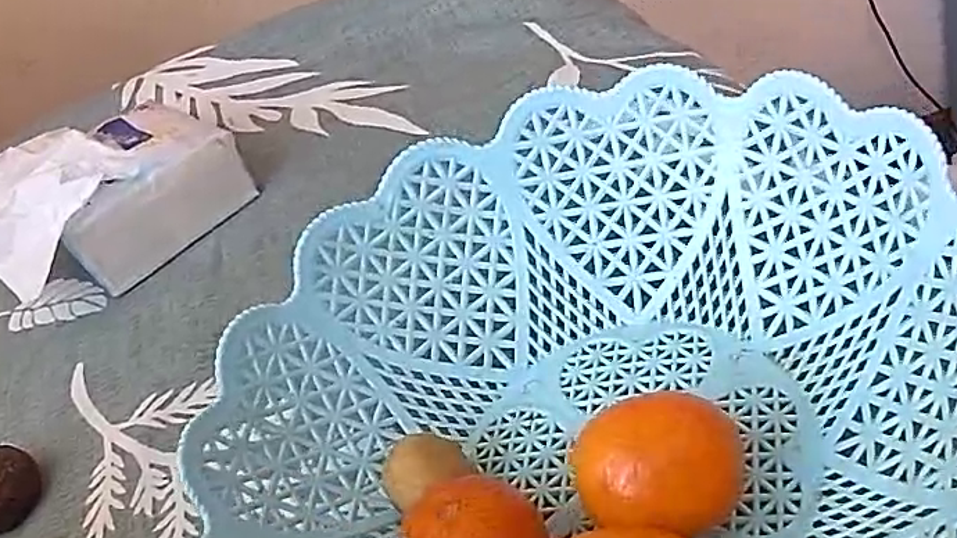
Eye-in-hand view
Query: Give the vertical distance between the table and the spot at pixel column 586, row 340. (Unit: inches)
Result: 0.0
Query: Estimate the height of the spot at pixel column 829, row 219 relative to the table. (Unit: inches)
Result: 1.2
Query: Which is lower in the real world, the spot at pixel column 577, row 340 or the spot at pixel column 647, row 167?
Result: spot at pixel column 577, row 340
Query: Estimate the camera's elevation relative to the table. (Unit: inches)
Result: 7.3
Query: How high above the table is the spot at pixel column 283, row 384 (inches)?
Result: 1.2
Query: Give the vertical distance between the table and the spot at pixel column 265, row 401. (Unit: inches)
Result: 1.3
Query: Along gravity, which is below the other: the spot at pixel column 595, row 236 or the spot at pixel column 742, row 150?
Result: spot at pixel column 595, row 236
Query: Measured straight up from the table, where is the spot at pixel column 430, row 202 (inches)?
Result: 1.6
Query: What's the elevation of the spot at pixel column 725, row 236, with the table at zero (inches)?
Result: 0.8
